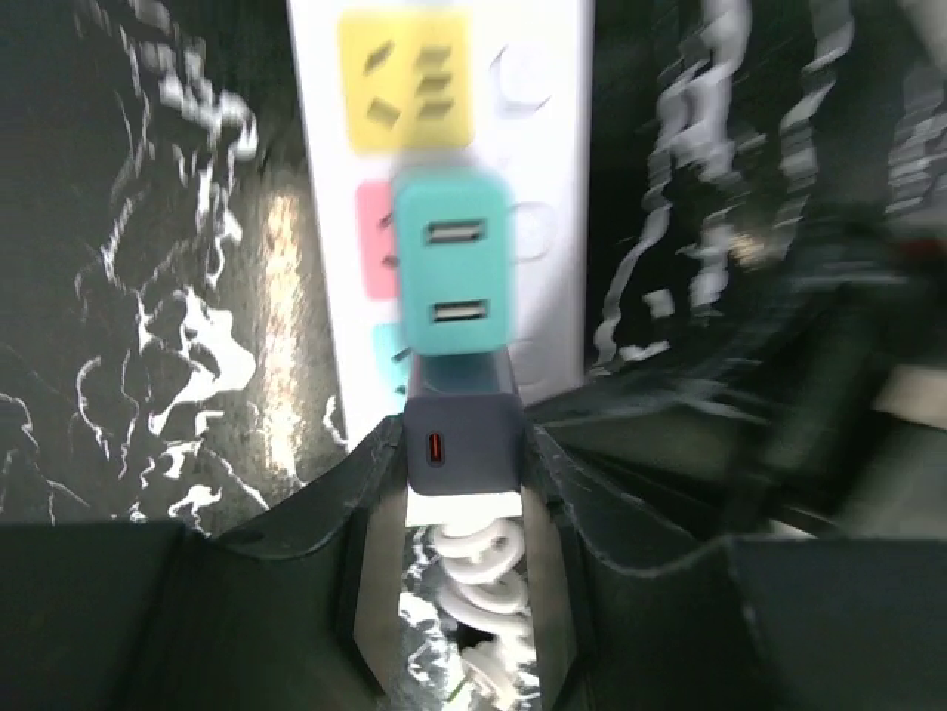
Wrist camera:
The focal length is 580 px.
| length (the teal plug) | 4.1cm |
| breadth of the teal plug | 2.5cm |
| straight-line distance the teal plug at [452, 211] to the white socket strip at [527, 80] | 5.8cm |
